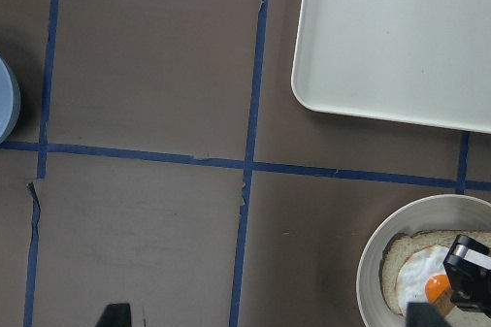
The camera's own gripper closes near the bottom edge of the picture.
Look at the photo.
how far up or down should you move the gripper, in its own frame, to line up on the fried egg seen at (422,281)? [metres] 0.118 meters down.
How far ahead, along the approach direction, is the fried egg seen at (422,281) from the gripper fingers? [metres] 0.316 meters.
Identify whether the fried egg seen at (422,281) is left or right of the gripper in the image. Right.
